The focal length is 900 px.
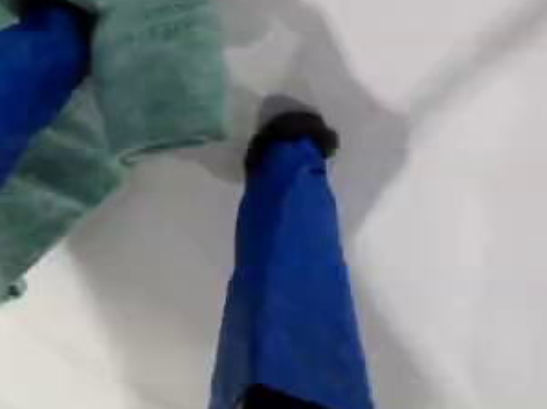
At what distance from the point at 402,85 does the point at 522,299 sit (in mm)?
62

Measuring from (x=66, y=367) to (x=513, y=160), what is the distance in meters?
0.153

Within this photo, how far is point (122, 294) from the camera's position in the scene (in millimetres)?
258

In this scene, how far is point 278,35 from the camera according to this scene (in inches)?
7.88

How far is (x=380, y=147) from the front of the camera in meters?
0.208

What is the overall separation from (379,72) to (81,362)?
136 mm

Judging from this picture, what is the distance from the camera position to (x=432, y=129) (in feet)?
0.664

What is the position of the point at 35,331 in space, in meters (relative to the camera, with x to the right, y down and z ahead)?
(-0.073, 0.039, 0.275)

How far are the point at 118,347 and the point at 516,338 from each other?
0.116 meters

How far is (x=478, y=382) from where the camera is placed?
0.774 feet

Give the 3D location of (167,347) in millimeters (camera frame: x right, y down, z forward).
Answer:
(-31, 42, 262)

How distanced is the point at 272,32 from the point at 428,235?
0.062 meters

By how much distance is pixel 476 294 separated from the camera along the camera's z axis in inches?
8.74

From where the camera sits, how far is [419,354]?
237 millimetres

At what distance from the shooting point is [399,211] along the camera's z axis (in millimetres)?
216

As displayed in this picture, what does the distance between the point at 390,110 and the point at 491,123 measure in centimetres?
2.2

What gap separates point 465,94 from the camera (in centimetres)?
19.6

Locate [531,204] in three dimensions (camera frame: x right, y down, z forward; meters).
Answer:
(0.058, 0.000, 0.205)
